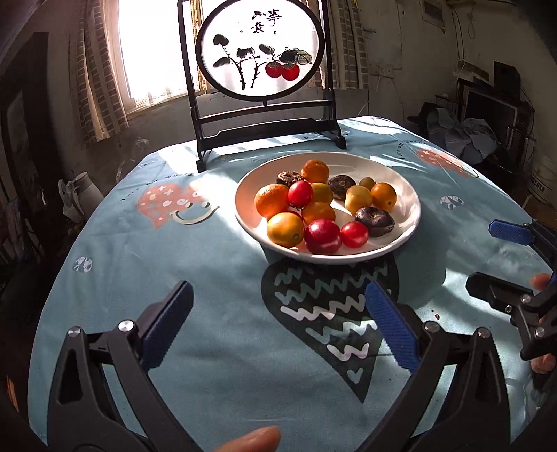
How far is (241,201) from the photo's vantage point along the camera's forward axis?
0.287 metres

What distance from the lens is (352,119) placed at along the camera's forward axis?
67.8 centimetres

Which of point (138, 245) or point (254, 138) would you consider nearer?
point (138, 245)

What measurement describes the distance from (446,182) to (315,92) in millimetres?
945

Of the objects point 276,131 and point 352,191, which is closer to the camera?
point 352,191

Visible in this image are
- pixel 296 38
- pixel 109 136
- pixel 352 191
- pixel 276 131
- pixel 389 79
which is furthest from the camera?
pixel 389 79

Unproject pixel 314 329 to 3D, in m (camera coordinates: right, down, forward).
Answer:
(0.031, 0.095, 0.170)

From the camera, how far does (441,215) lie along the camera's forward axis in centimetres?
25.5

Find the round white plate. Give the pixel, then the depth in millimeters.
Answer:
(413,209), 239 millimeters

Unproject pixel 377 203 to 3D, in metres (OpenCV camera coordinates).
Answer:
(0.132, -0.022, 0.265)

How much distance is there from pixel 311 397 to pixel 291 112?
118.0 cm

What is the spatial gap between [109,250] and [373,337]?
364 mm

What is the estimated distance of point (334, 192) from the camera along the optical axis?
11.74 inches

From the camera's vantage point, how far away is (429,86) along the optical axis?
3.198ft

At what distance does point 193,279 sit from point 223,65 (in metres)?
0.474

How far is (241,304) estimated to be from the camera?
19.5cm

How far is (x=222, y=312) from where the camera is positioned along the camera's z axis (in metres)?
0.189

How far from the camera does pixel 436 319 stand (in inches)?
5.88
